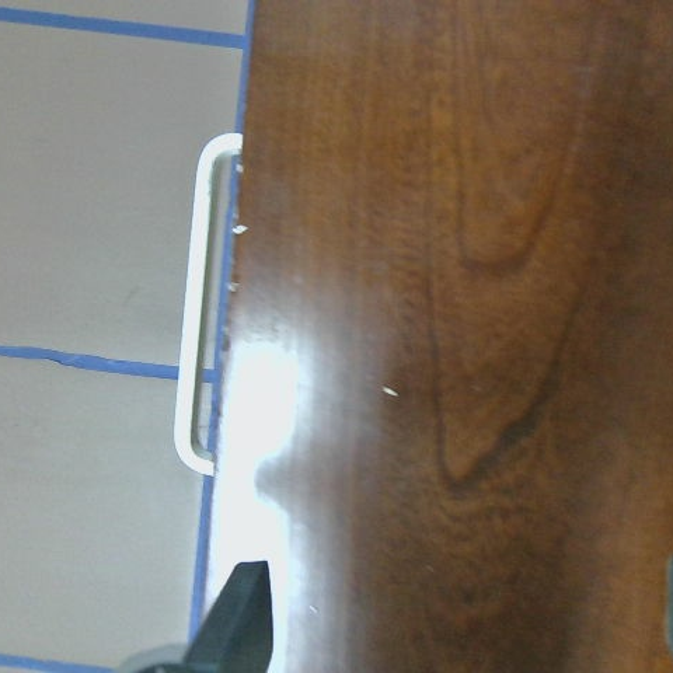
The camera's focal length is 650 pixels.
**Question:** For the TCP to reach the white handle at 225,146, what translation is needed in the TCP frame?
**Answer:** 4.2 inches left / 5.2 inches up / 6.8 inches forward

